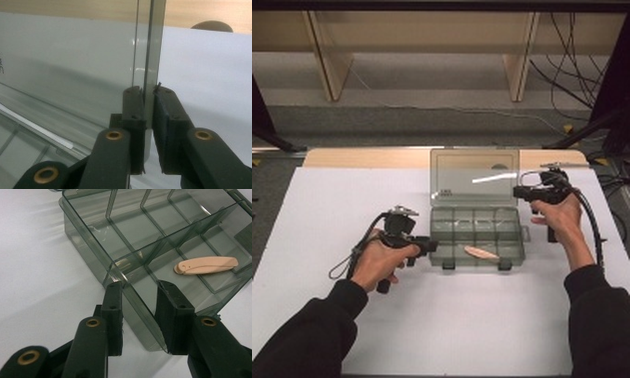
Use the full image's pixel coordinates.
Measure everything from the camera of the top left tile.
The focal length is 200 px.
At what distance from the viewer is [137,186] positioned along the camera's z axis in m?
0.142

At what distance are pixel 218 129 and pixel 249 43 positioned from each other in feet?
0.292

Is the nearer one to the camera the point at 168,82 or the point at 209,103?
the point at 209,103

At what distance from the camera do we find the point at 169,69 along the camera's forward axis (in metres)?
0.190

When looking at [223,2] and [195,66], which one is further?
[223,2]

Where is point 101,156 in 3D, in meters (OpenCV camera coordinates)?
(-0.007, 0.018, 0.060)

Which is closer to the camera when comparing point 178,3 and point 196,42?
point 196,42

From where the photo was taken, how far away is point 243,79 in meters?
0.161

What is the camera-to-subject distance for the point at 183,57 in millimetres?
193

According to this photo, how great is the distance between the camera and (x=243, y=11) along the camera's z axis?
0.226 meters

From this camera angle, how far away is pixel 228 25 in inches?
8.73

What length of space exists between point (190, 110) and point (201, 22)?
0.132 meters

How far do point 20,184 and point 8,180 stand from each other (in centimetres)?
15.2

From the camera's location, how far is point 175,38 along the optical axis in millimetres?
209

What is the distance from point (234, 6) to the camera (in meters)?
0.234

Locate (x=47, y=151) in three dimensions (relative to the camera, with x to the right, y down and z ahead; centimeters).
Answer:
(-6.8, 4.9, 17.7)
